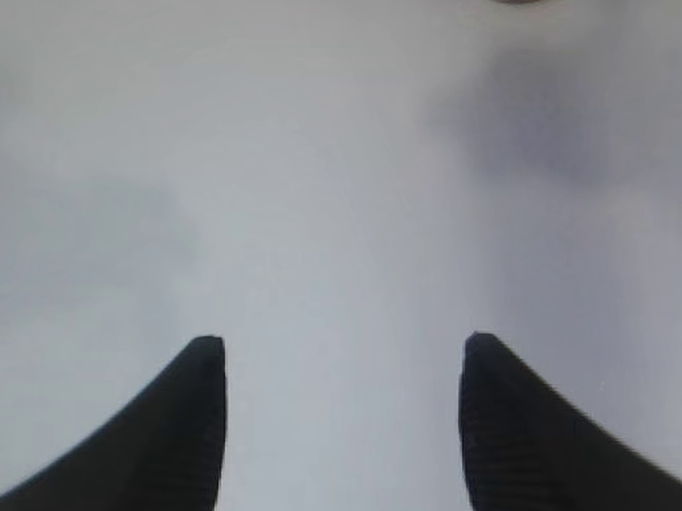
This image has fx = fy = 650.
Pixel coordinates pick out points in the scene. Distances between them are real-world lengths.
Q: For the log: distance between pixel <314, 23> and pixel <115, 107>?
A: Straight line: 0.121 m.
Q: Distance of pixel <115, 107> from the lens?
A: I'd say 0.359 m.
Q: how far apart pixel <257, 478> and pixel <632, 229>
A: 0.229 m or so.
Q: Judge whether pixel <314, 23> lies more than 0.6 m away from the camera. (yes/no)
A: No.
